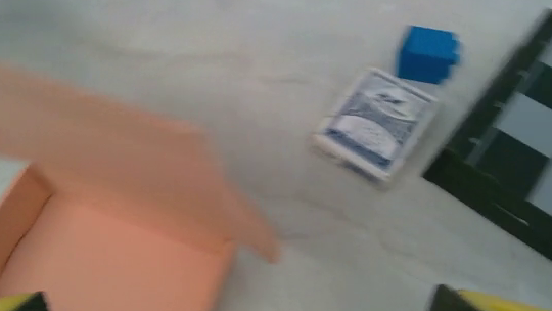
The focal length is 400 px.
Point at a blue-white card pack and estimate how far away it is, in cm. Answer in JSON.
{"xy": [380, 117], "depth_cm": 30.8}
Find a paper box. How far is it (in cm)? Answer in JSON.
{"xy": [122, 221], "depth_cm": 29.1}
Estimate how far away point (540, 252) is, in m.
0.272
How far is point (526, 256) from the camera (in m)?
0.272
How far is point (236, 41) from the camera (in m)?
0.377
